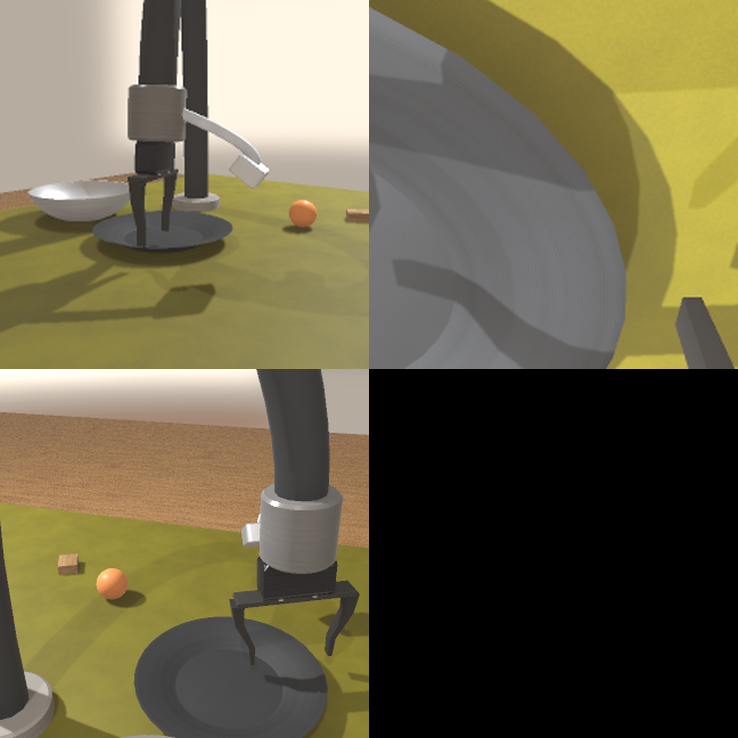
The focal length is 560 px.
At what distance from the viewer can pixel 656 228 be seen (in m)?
0.154

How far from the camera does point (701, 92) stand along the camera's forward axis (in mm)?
126

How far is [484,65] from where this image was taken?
0.114 meters

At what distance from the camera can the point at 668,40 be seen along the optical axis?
11.6cm
